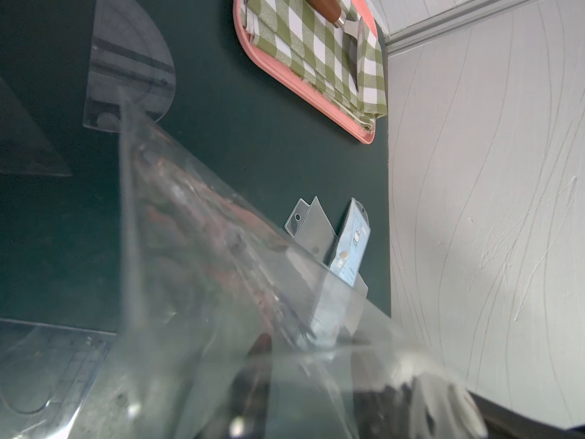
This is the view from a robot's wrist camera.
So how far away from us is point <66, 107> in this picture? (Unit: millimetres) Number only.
144

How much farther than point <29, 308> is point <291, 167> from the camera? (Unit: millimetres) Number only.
148

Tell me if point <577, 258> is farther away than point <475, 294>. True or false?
false

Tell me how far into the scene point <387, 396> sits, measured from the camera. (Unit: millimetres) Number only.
65

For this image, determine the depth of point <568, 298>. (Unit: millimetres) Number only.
399

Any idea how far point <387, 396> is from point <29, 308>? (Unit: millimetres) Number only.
175

